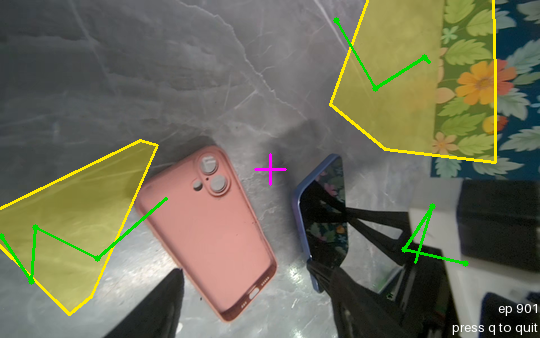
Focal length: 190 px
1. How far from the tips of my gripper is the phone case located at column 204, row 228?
85 mm
